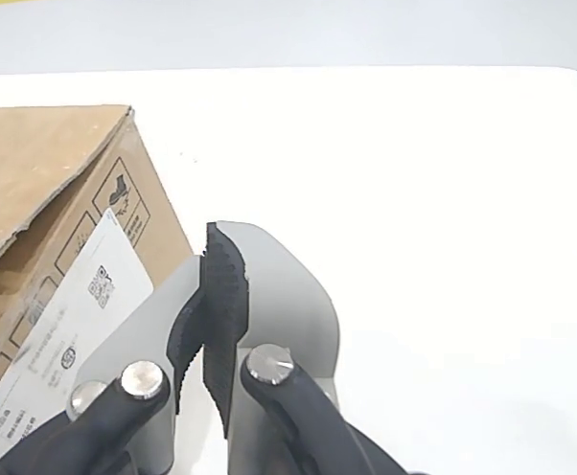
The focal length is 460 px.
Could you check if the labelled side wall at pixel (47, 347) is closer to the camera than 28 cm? yes
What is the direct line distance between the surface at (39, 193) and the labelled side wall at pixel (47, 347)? approx 7.0 cm
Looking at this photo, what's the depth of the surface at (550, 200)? It's 37.1 cm away.
